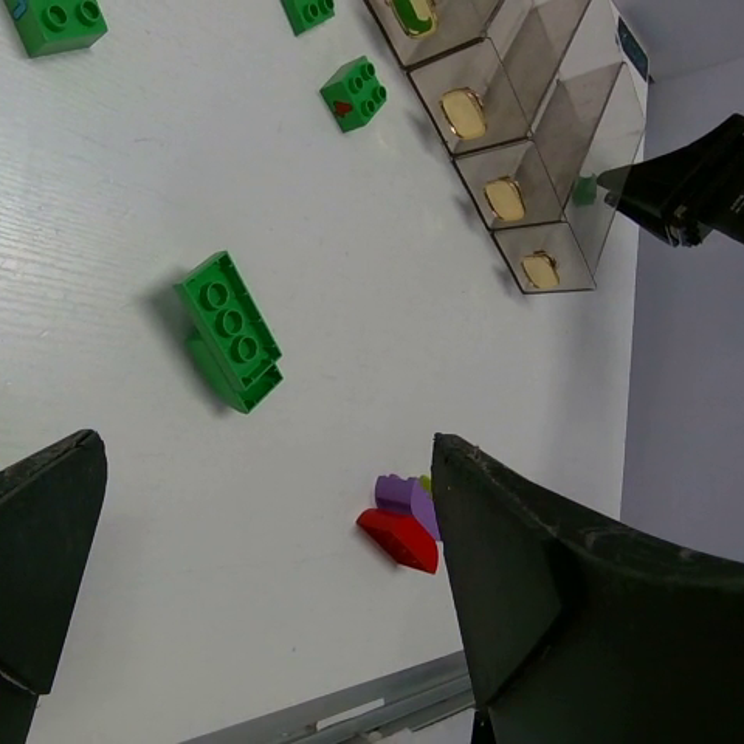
> Report the distance the glossy green brick located at (231,326) lies ahead of the fingertips along the gripper's heading.
134 millimetres.
> Report the distance the green lego located at (352,93) lies ahead of the fingertips along the gripper's heading.
291 millimetres.
> In which direction and by how much should the end effector translate sideways to align with the green lego located at (352,93)?
Right: 43 millimetres.
> How far do the fingertips need to slide left or right to match up with the glossy green brick located at (231,326)?
Left: 24 millimetres.
